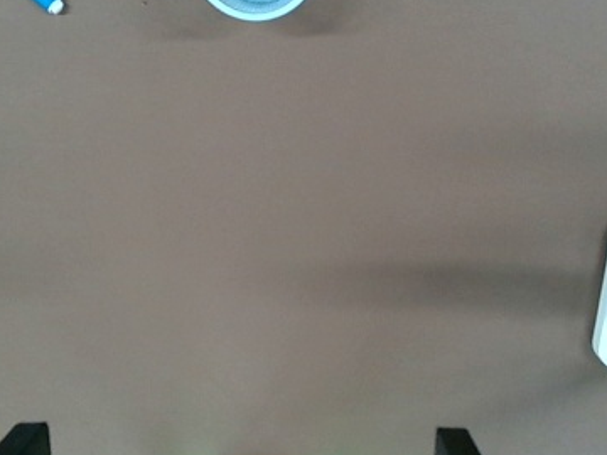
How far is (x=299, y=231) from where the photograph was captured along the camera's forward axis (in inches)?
23.96

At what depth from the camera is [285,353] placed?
0.658m

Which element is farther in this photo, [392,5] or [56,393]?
[56,393]

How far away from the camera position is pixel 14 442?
0.138 m

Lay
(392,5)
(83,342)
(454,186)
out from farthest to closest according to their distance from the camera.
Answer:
(83,342) → (454,186) → (392,5)

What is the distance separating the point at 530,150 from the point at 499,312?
165 millimetres

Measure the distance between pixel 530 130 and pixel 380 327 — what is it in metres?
0.234

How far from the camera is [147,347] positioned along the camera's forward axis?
25.69 inches

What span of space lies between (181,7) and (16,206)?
0.782ft

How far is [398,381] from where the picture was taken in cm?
67.4

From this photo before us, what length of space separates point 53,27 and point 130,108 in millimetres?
91

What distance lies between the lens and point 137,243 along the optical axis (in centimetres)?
60.9

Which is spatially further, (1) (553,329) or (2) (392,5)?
(1) (553,329)

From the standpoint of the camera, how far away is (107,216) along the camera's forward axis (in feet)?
1.966

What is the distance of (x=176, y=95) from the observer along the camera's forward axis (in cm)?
55.8

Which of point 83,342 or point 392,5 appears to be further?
point 83,342

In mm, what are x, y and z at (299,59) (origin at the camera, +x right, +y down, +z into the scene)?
(-4, -143, 549)

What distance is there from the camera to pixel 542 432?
2.301ft

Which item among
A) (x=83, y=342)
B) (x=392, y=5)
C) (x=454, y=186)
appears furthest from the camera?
(x=83, y=342)

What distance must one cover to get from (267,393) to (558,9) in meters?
0.453

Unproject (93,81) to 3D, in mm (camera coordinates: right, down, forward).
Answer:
(-180, -125, 552)

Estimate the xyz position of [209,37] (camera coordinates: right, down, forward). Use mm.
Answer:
(-79, -159, 540)

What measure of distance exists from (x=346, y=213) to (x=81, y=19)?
0.931 ft
